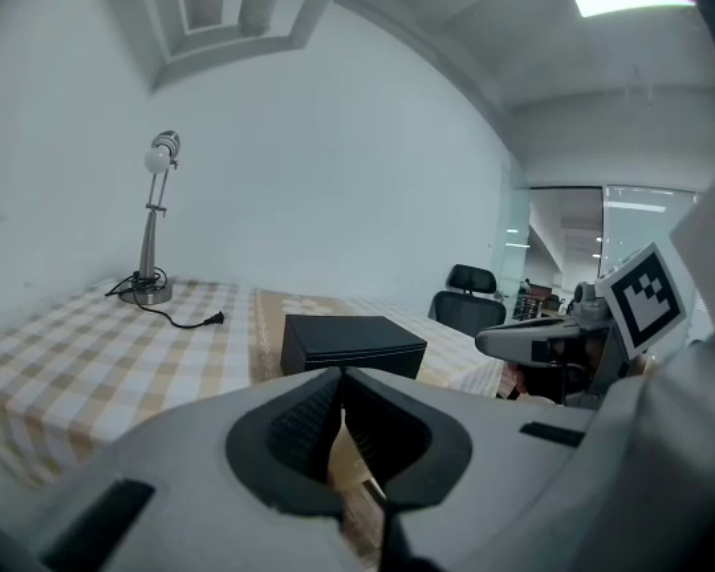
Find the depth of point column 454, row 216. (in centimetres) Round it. 124 cm
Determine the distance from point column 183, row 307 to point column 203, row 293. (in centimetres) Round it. 13 cm
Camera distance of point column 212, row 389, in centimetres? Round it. 22 cm
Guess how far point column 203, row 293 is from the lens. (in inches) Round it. 21 in
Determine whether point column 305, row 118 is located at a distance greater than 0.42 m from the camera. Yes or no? yes
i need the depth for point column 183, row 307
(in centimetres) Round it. 41 cm
